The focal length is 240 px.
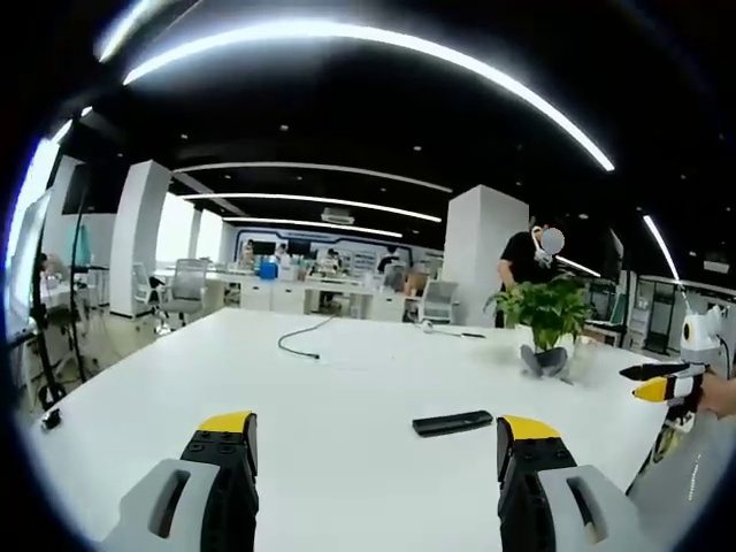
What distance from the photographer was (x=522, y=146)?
6.135 feet

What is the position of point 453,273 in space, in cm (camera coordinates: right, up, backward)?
(111.6, 37.8, -359.1)

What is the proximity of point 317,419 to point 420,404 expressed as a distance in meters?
0.199

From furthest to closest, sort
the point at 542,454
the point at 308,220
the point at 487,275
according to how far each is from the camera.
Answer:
the point at 308,220 → the point at 487,275 → the point at 542,454

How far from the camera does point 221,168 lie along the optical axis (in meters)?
3.021

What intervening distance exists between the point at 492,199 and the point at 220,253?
5.435 m

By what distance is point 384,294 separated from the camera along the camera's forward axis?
2.923 m

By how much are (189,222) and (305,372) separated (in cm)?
498.9

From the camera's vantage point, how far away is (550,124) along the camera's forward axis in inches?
54.30

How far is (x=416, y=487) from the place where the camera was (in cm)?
22.3

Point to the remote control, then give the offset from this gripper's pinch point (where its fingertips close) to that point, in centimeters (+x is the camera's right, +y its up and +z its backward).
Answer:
(454, 423), offset (12.6, -15.8, -22.8)

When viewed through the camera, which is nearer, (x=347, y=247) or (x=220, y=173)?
(x=220, y=173)

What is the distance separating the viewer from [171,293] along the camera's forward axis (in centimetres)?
196.0

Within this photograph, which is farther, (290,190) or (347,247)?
(347,247)

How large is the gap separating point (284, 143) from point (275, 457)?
3.258m

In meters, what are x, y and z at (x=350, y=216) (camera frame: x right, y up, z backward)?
(-0.633, 1.684, -4.827)

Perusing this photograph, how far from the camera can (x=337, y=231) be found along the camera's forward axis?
4965 mm

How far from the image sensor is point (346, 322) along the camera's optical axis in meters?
1.080
